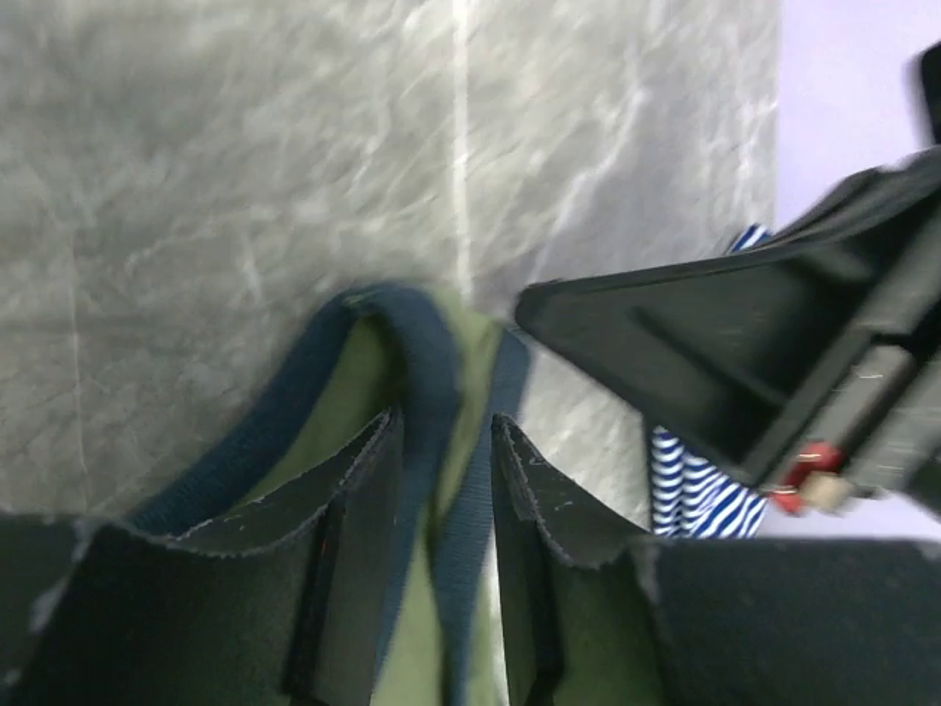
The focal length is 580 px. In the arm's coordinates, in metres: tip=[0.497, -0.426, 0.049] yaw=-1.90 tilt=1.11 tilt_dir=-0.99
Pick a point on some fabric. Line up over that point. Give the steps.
Fabric: at (384, 344)
Where the gripper would land: (413, 418)
Error right in the picture: about -0.003 m
Error up in the picture: about 0.020 m
Picture right, in the arm's axes = (cos(yaw), sin(yaw)) = (cos(-1.90), sin(-1.90)) = (-0.323, -0.946)
Picture up, in the arm's axes = (-sin(yaw), cos(yaw)) = (0.946, -0.323)
Move = error right * picture right + error up * picture up = -0.003 * (-0.323, -0.946) + 0.020 * (0.946, -0.323) = (0.020, -0.004) m
New position = tip + move = (0.497, -0.426) + (0.020, -0.004) = (0.517, -0.430) m
Distance to move = sqrt(0.020^2 + (-0.004)^2) = 0.02040 m
Lined up before the move (within 0.02 m)? 0.02040 >= 0.02, so no
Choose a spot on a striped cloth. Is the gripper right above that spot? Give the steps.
Striped cloth: at (697, 500)
Where the gripper would land: (413, 418)
Error right in the picture: about 0.230 m
Error up in the picture: about -0.084 m
Picture right, in the arm's axes = (cos(yaw), sin(yaw)) = (cos(-1.90), sin(-1.90)) = (-0.323, -0.946)
Picture up, in the arm's axes = (-sin(yaw), cos(yaw)) = (0.946, -0.323)
Move = error right * picture right + error up * picture up = 0.230 * (-0.323, -0.946) + (-0.084) * (0.946, -0.323) = (-0.154, -0.190) m
New position = tip + move = (0.497, -0.426) + (-0.154, -0.190) = (0.343, -0.616) m
Distance to move = sqrt((-0.154)^2 + (-0.190)^2) = 0.245 m
Lined up (within 0.02 m)? 0.245 >= 0.02, so no
